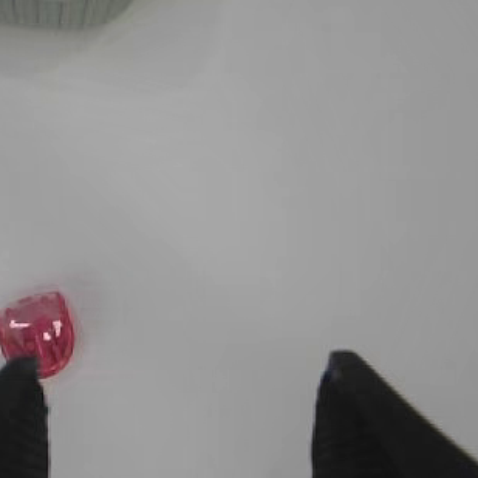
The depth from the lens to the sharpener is 37.5 cm.
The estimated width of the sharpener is 3.7 cm.
